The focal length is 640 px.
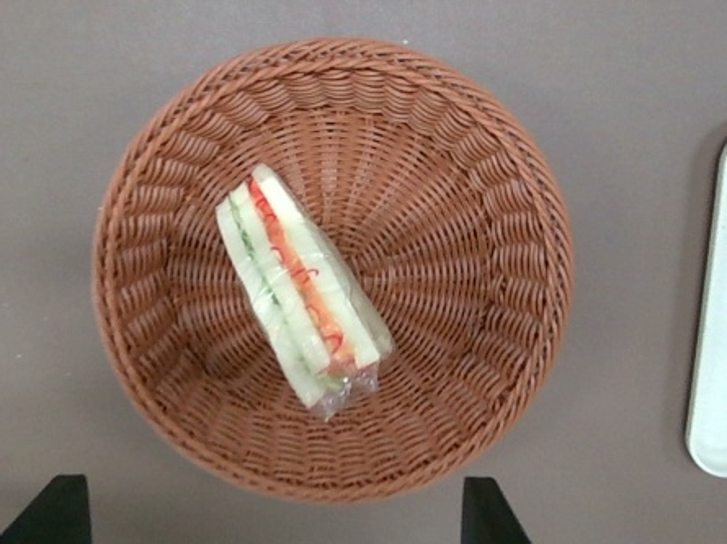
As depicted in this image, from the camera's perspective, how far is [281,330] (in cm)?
33.7

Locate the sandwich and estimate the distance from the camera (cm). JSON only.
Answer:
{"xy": [298, 293], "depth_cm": 34.2}

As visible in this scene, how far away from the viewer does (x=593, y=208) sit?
1.448ft

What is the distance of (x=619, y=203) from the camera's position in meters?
0.442

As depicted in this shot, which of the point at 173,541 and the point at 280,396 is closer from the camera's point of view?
the point at 280,396

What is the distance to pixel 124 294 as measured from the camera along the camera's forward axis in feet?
1.266

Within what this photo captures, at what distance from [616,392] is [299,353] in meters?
0.268

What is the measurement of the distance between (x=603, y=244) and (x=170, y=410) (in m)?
0.314

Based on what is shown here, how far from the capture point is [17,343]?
0.434 meters

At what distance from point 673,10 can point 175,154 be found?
1.072 feet

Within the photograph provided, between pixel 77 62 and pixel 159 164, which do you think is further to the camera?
pixel 77 62

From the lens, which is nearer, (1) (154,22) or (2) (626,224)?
(1) (154,22)

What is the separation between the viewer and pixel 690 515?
19.85 inches

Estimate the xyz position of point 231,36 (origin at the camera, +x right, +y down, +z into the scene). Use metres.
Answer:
(-0.084, -0.149, 0.398)

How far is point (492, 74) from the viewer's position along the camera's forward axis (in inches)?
16.38

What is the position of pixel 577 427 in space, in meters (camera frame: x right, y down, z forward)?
(0.159, 0.116, 0.479)

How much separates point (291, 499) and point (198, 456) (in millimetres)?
68

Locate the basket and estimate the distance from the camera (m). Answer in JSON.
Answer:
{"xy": [472, 191], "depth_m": 0.421}

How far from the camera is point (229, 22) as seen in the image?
0.396 meters
